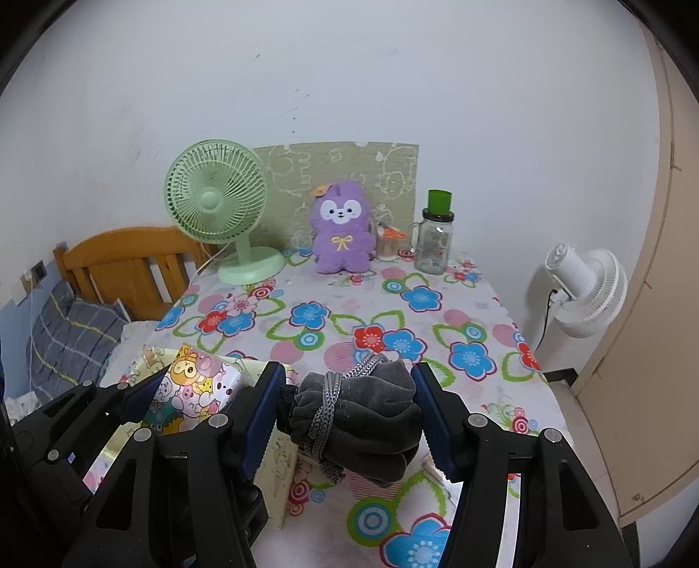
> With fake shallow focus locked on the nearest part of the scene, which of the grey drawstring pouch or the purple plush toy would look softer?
the purple plush toy
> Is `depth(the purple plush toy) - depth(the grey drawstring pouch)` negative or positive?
positive
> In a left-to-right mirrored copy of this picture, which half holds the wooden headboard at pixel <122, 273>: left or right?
right
